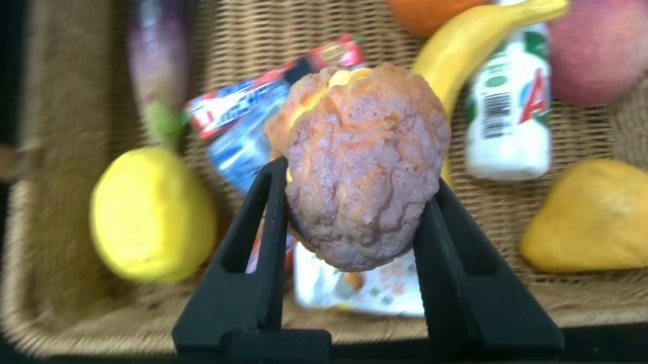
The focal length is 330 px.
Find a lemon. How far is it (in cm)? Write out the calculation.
Location: (152, 206)
Opposite edges: (153, 147), (153, 280)
Apparent size = 280 - 147 = 133 px
Actual size: about 7.7 cm
Depth = focal length * actual size / apparent size = 330 * 7.7 / 133 = 19.1 cm
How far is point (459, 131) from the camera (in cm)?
24.3
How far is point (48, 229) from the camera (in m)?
0.177
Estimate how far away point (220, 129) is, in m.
0.218
